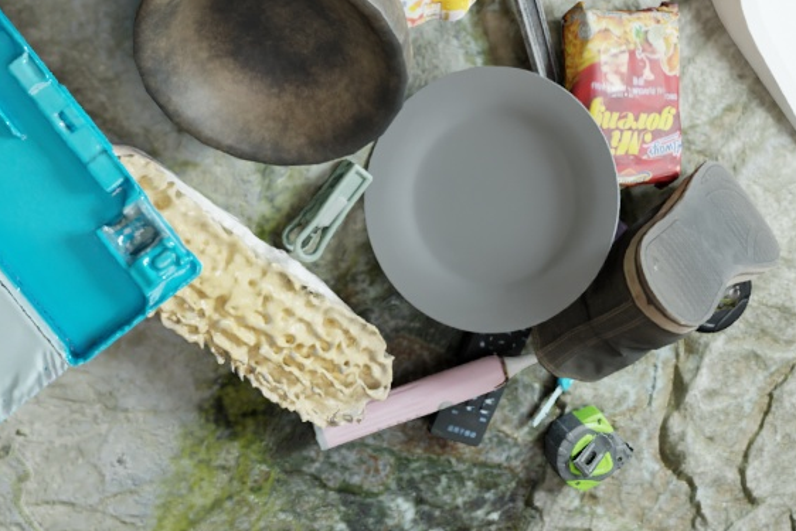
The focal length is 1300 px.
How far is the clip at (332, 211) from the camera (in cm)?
88.0
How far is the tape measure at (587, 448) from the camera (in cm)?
103.1
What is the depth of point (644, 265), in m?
0.890
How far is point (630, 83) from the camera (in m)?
0.904
